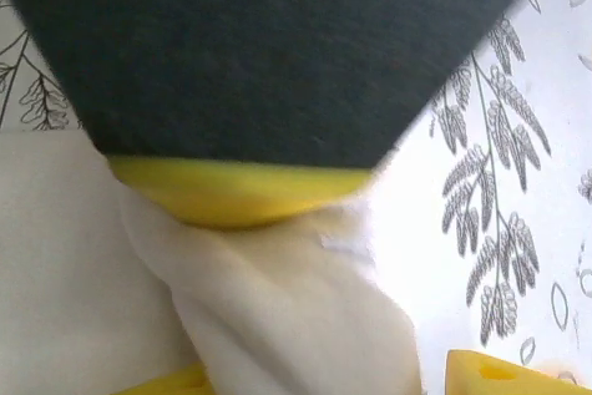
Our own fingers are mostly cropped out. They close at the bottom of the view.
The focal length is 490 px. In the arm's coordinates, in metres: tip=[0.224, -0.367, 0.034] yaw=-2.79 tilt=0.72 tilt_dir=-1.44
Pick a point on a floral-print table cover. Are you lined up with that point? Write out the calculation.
Floral-print table cover: pixel (551, 221)
Spot straight below the gripper: (345, 377)
Error right in the image ≈ 0.061 m
Error up in the image ≈ 0.036 m
Image right, in the arm's axes = (cos(yaw), sin(yaw)) = (cos(-2.79), sin(-2.79)) = (-0.939, -0.344)
Image up, in the arm's axes = (-sin(yaw), cos(yaw)) = (0.344, -0.939)
Move = error right × image right + error up × image up = 0.061 × (-0.939, -0.344) + 0.036 × (0.344, -0.939) = (-0.045, -0.055) m
Target = tip + move = (0.224, -0.367) + (-0.045, -0.055) = (0.179, -0.422) m
Distance to move = √((-0.045)² + (-0.055)²) = 0.071 m
Lined up (within 0.02 m)? 0.071 ≥ 0.02, so no
